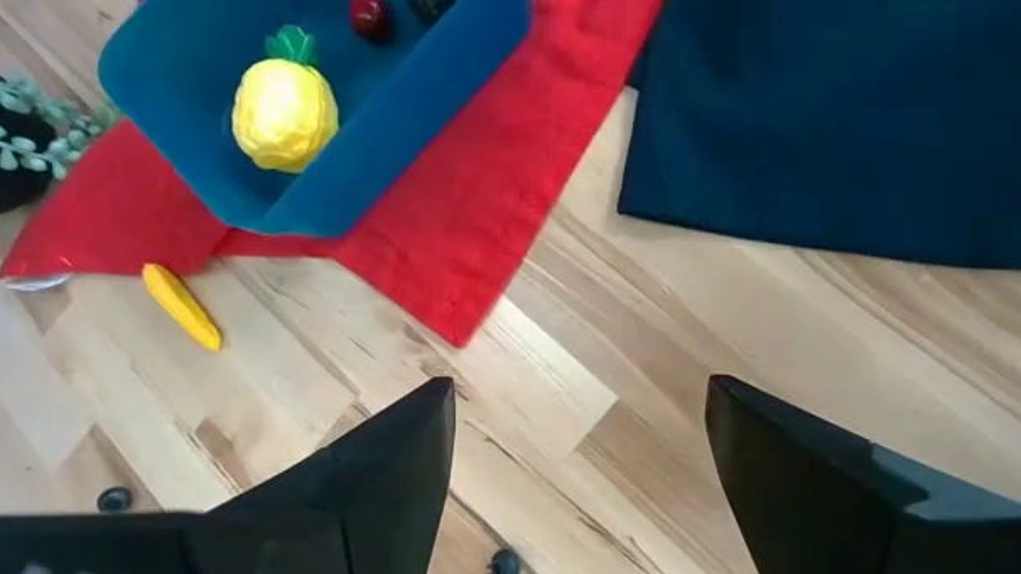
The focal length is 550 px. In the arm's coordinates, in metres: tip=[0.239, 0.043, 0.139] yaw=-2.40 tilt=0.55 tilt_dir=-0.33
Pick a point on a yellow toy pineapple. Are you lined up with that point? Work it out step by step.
Yellow toy pineapple: pixel (286, 107)
Where the gripper would land: (650, 383)
Error right in the image ≈ -0.160 m
Error up in the image ≈ 0.126 m
Image right, in the arm's axes = (cos(yaw), sin(yaw)) = (cos(-2.40), sin(-2.40)) = (-0.737, -0.675)
Image up, in the arm's axes = (-sin(yaw), cos(yaw)) = (0.675, -0.737)
Move = error right × image right + error up × image up = -0.160 × (-0.737, -0.675) + 0.126 × (0.675, -0.737) = (0.203, 0.015) m
Goal = tip + move = (0.239, 0.043) + (0.203, 0.015) = (0.442, 0.058) m
Distance to move = √(0.203² + 0.015²) = 0.204 m
Lined up (within 0.02 m)? 0.204 ≥ 0.02, so no
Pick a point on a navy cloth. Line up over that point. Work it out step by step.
Navy cloth: pixel (849, 124)
Where the gripper would land: (650, 383)
Error right in the image ≈ 0.089 m
Error up in the image ≈ 0.114 m
Image right, in the arm's axes = (cos(yaw), sin(yaw)) = (cos(-2.40), sin(-2.40)) = (-0.737, -0.675)
Image up, in the arm's axes = (-sin(yaw), cos(yaw)) = (0.675, -0.737)
Move = error right × image right + error up × image up = 0.089 × (-0.737, -0.675) + 0.114 × (0.675, -0.737) = (0.011, -0.144) m
Goal = tip + move = (0.239, 0.043) + (0.011, -0.144) = (0.250, -0.101) m
Distance to move = √(0.011² + (-0.144)²) = 0.144 m
Lined up already (within 0.02 m)? 0.144 ≥ 0.02, so no
